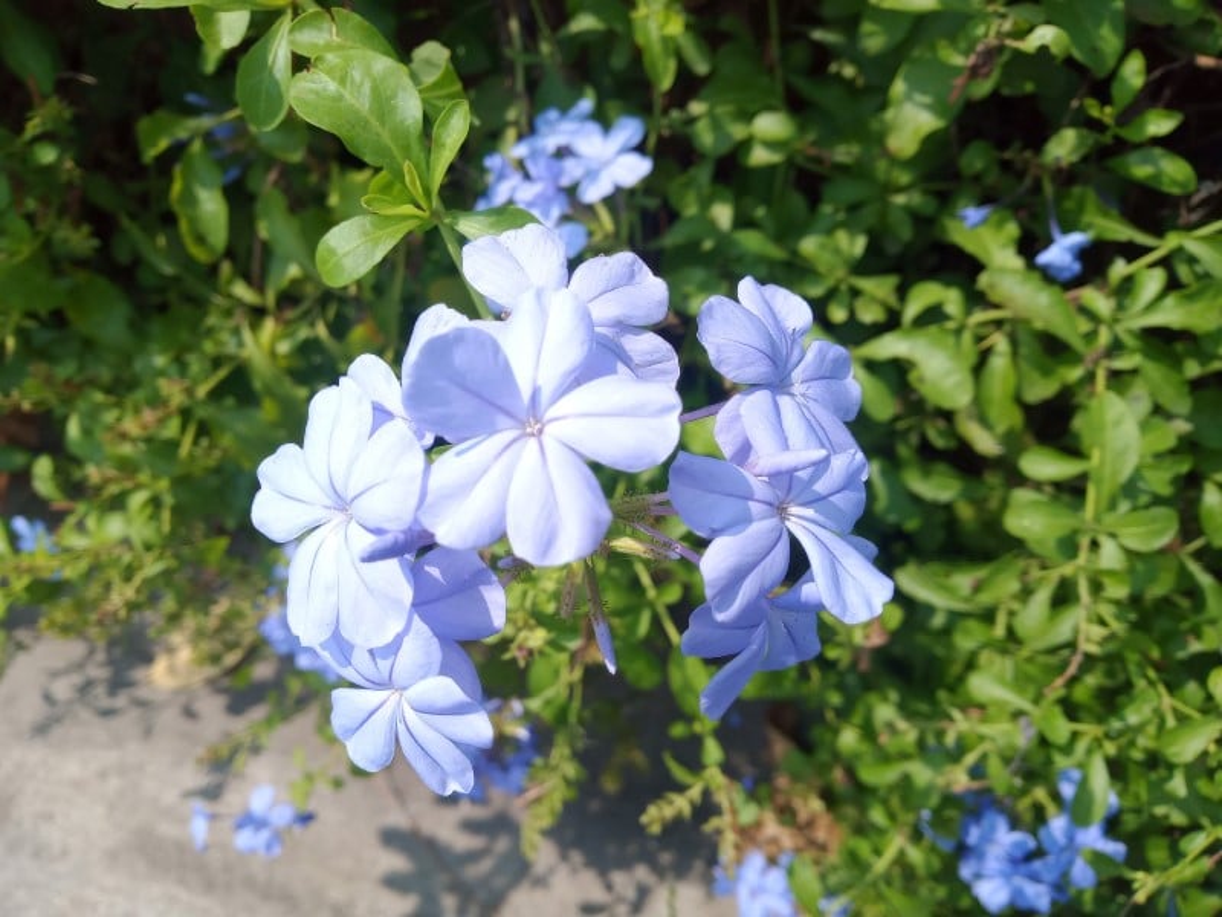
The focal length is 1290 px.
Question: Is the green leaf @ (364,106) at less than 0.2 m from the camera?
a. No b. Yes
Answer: b

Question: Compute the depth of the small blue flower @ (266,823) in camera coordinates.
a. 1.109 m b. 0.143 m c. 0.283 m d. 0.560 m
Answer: c

